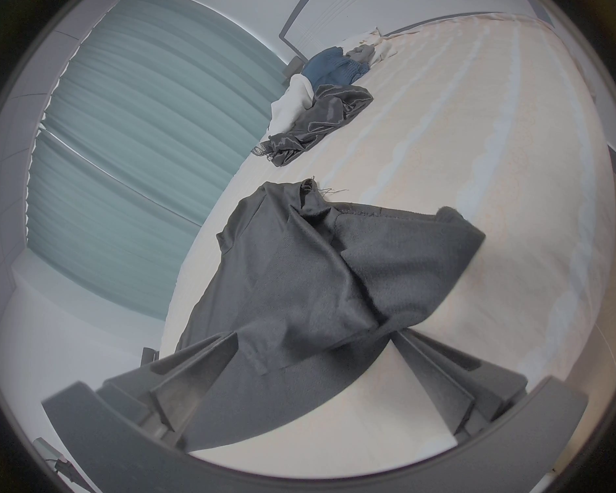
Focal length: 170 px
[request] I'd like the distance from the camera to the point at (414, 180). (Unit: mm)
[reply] It's 113 mm away.
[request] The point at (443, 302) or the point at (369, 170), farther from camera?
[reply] The point at (369, 170).
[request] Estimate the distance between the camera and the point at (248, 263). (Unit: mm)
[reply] It's about 241 mm away.
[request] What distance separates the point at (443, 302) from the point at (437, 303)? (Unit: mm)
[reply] 4 mm or so.
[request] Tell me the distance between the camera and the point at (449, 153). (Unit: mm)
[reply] Maybe 97 mm.
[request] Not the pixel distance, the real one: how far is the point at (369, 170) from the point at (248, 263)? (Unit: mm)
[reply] My estimate is 199 mm.
